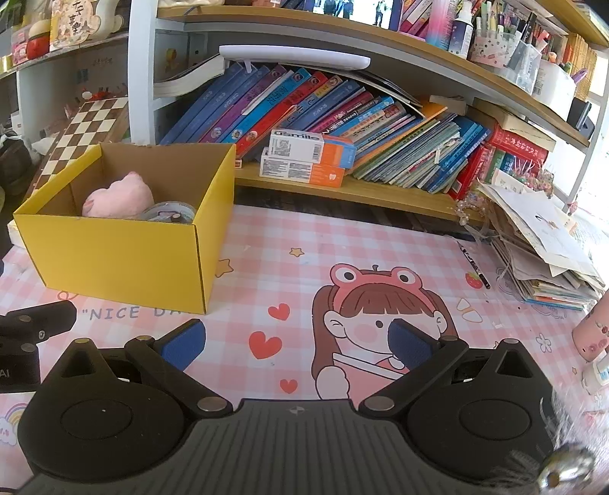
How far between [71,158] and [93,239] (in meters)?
0.28

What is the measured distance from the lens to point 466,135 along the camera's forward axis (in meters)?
0.47

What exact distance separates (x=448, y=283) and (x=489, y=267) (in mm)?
142

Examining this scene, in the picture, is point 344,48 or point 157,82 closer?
point 157,82

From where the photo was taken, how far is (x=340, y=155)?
45.1cm

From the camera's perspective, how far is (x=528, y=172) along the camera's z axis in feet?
1.54

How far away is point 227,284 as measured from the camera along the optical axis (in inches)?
13.12

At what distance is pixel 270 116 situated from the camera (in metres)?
0.46

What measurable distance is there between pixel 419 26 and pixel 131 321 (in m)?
0.61

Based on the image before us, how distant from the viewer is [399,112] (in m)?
0.46

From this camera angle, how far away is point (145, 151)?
371 millimetres

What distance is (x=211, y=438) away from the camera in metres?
0.04

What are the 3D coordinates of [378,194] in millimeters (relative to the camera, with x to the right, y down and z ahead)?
(152, -109, 499)

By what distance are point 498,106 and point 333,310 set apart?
0.56m

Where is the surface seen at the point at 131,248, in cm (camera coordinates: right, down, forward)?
(-15.0, -0.5, 23.0)

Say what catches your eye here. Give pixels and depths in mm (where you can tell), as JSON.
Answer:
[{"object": "pink bottle", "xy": [592, 335]}, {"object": "pink plush toy", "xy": [117, 198], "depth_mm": 319}, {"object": "pen", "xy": [473, 265], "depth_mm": 440}, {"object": "round tin", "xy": [167, 211], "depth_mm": 365}]

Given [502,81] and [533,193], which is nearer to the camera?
[502,81]

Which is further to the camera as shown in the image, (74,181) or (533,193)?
(533,193)
